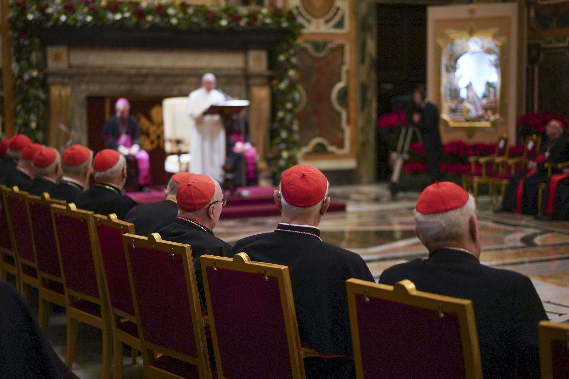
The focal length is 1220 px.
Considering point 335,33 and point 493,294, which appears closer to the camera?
point 493,294

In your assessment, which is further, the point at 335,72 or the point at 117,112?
the point at 335,72

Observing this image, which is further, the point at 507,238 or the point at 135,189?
the point at 135,189

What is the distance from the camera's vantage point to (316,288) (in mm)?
3844

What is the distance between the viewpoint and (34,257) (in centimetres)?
675

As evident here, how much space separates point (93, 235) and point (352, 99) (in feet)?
59.4

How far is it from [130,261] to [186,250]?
1.98 feet

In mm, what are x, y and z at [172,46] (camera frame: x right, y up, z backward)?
(-1811, 2302, -19625)

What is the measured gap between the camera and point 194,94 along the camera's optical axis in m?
16.2

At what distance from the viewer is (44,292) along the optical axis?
21.6 feet

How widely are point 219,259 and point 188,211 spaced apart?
137 centimetres

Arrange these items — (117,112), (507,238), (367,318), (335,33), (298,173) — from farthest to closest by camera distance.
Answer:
(335,33) → (117,112) → (507,238) → (298,173) → (367,318)

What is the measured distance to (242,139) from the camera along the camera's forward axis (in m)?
17.5

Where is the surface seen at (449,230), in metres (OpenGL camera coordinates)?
(0.47, -0.12, -3.48)

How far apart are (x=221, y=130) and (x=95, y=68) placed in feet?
10.8

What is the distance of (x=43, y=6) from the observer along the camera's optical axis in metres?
17.4

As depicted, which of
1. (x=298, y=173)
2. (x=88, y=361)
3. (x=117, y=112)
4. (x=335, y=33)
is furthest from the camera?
(x=335, y=33)

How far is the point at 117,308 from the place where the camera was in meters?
5.17

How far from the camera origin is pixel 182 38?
1944cm

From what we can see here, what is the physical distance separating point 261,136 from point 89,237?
15.4 meters

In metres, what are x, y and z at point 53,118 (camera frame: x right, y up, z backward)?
(-3.51, 1.07, -18.52)

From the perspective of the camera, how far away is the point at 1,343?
2635 mm

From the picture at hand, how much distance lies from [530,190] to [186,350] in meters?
11.6
